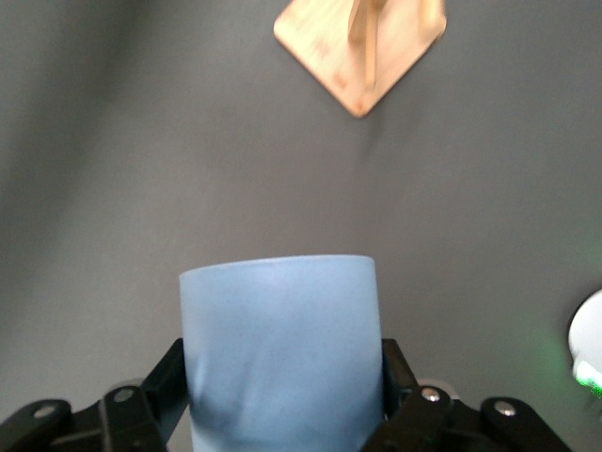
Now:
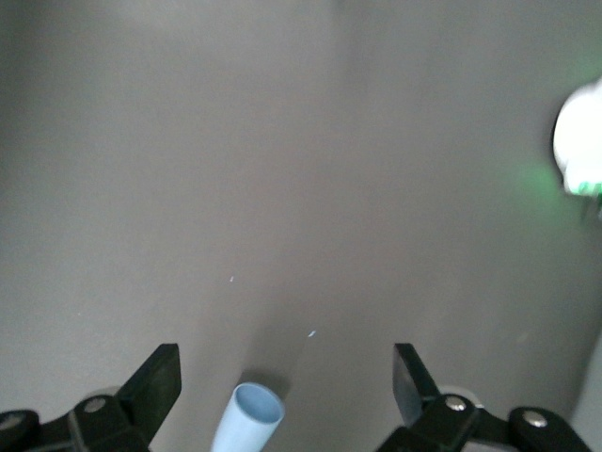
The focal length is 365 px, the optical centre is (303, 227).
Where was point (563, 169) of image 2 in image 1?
[575, 355]
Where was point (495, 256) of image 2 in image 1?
hidden
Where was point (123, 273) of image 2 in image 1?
[127, 338]
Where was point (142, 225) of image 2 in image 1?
[149, 305]
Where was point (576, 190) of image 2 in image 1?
[583, 382]
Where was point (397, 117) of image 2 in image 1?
[402, 264]
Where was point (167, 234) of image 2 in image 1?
[168, 317]
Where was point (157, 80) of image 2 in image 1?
[183, 192]
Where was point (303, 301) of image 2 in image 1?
hidden
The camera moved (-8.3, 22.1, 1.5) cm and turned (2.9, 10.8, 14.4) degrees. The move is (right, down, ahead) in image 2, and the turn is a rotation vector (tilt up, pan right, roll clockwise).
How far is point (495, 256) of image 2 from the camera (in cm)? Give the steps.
Same point in image 1: hidden, so can't triangulate
Depth by eye ≈ 61.6 cm
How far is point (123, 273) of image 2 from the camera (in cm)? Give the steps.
Same point in image 1: (127, 338)
Lens distortion: small
With the camera's turn undone = (127, 338) rotated by (-2.9, -10.8, -14.4) degrees = (70, 428)
Disparity in y = 428 − 273 = 155 px
Pixels from centre = 428 − 227 = 201 px
Depth = (focal length × move down − pixels from centre × move ahead) / disparity = (365 × 22.1 − 201 × 1.5) / 155 = (8066.5 − 301.5) / 155 = 7765 / 155 = 50.1 cm
